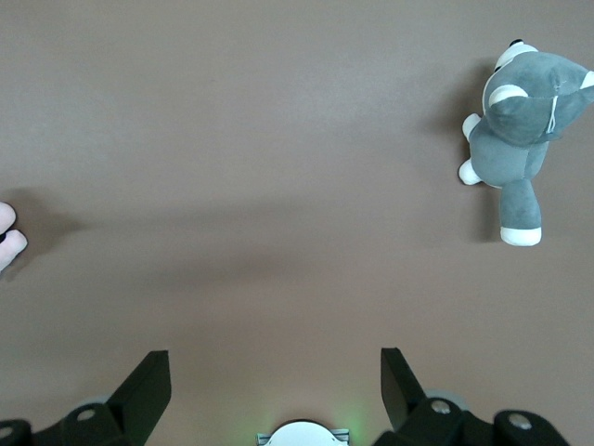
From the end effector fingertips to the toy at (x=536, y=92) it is 17.5in.
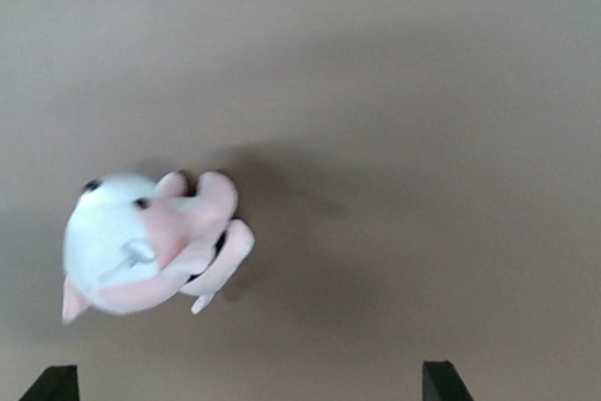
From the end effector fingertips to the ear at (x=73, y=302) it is 15.4in.
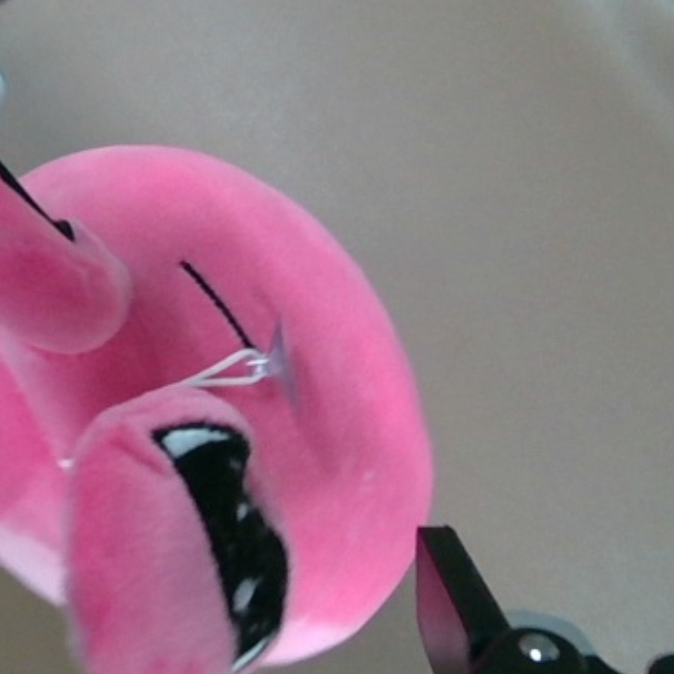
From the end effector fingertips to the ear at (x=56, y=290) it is 2.7in.
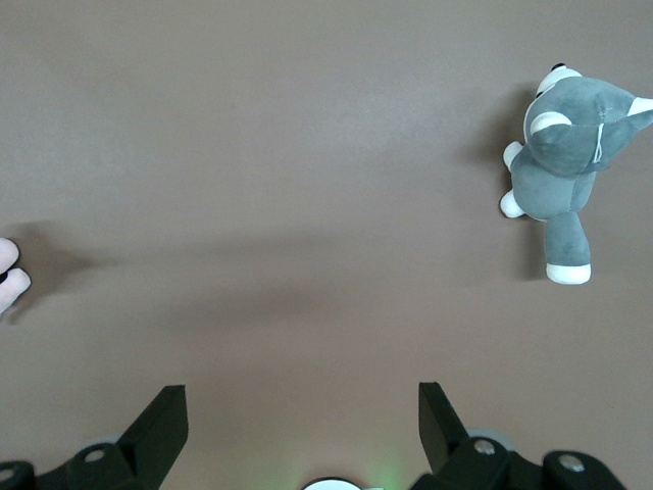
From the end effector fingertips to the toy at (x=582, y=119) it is 17.4in.
